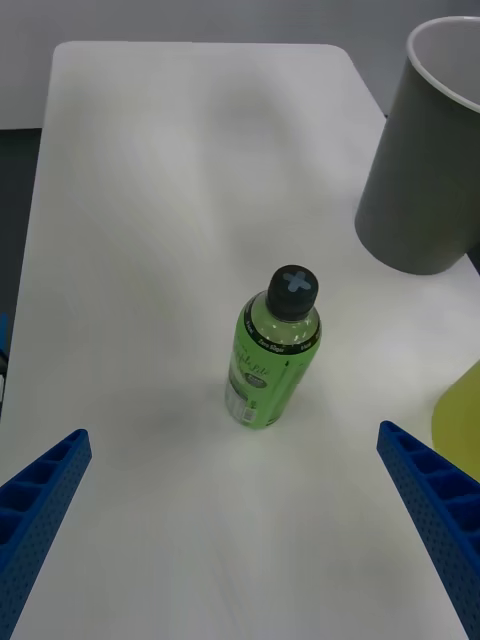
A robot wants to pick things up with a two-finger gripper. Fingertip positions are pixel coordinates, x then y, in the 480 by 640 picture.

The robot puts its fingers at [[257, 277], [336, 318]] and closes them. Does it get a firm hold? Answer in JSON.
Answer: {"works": true}

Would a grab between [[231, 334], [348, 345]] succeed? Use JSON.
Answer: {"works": false, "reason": "slips"}

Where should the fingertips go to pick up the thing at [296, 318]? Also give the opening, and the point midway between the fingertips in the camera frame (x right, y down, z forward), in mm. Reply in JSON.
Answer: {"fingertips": [[237, 301], [332, 331]], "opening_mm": 66, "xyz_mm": [32, -4, 264]}

